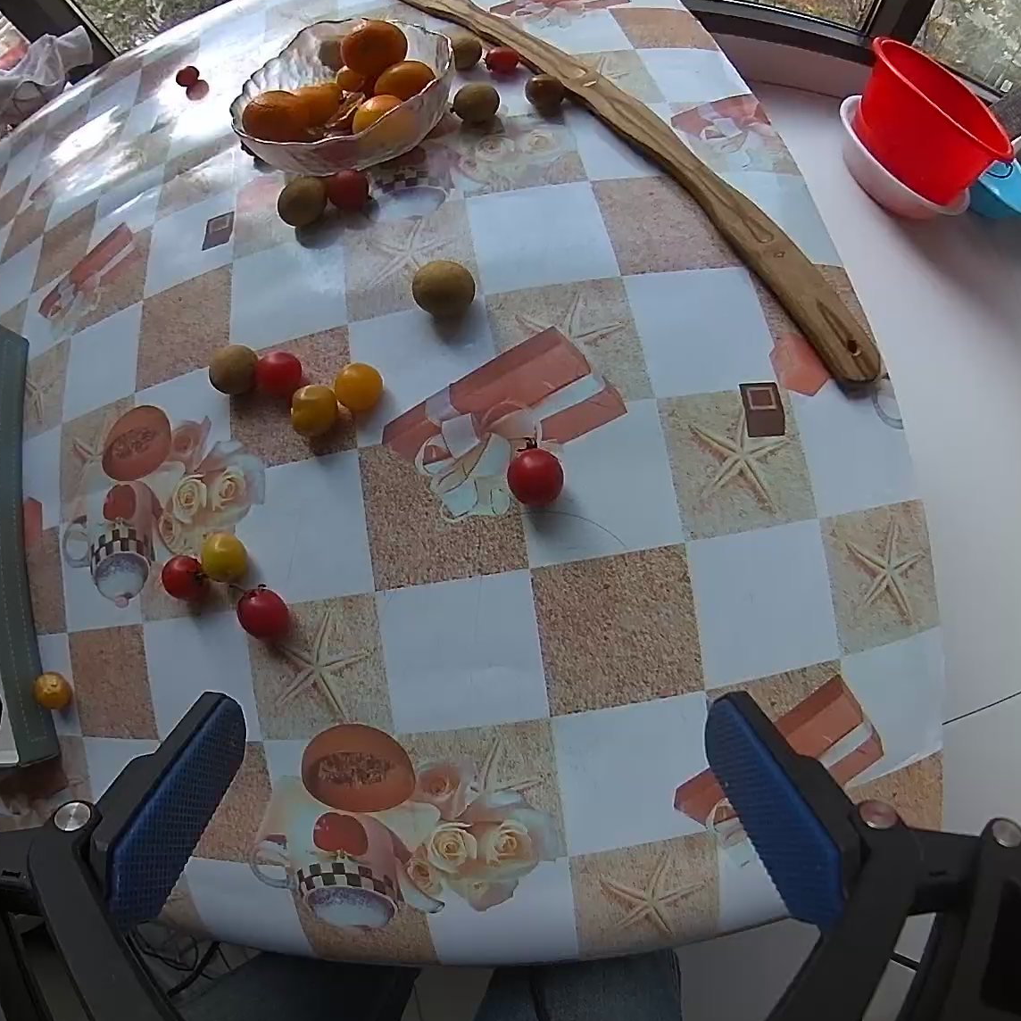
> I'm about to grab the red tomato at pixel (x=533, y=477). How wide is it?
2.3 centimeters
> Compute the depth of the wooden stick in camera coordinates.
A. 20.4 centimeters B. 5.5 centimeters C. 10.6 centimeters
A
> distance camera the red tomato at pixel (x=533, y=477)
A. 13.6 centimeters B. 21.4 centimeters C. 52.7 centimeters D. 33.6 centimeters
B
